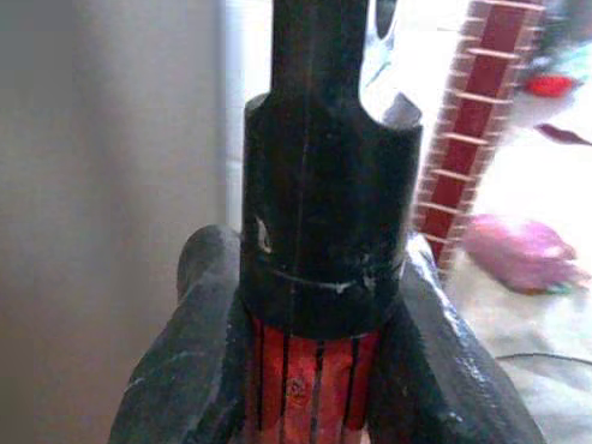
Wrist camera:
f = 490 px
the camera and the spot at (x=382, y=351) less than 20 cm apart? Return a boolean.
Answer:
true
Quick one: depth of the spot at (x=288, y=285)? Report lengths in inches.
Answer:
It's about 2.5 in away.
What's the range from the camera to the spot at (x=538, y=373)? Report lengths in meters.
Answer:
Roughly 1.078 m.
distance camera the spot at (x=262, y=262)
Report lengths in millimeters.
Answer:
It's roughly 65 mm from the lens.
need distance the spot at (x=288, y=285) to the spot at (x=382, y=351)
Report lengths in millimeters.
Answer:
Approximately 18 mm.
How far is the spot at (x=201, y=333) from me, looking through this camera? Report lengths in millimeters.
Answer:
I'd estimate 65 mm.
